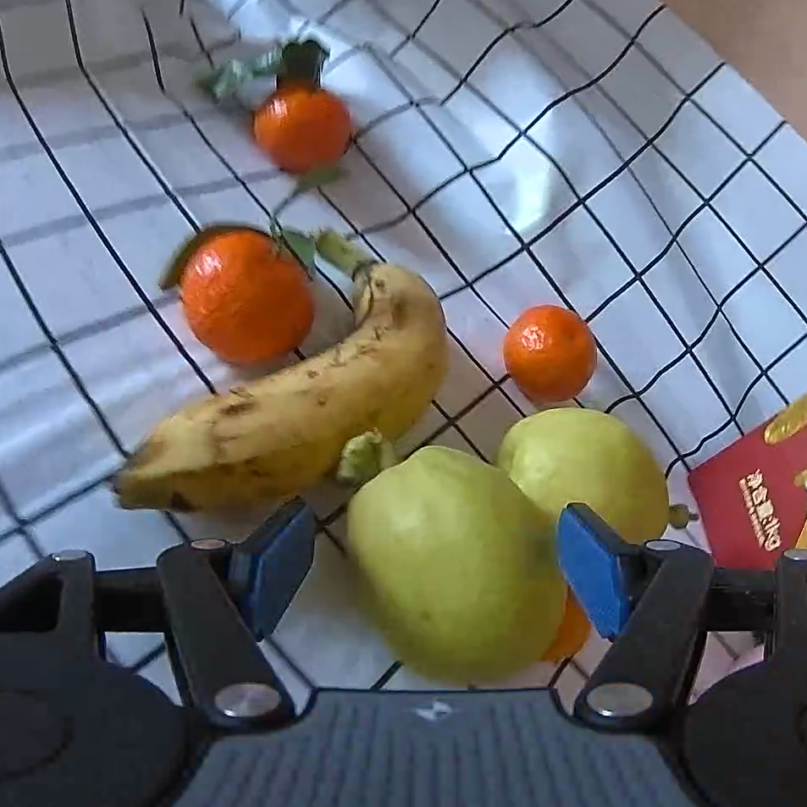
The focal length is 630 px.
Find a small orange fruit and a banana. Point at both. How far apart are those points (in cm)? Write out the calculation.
Small orange fruit: pixel (546, 346), depth ≈ 26.4 cm
Banana: pixel (255, 442), depth ≈ 15.8 cm
Difference in the image plane ≈ 9.8 cm
Depth difference = 26.4 − 15.8 = 10.6 cm
Total distance = √(difference in the image plane² + depth difference²) = √(9.8² + 10.6²) = 14.4 cm
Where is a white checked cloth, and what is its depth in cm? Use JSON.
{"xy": [5, 29], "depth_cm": 21.2}
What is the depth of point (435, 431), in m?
0.239
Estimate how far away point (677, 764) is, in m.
0.048
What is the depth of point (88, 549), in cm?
14.3
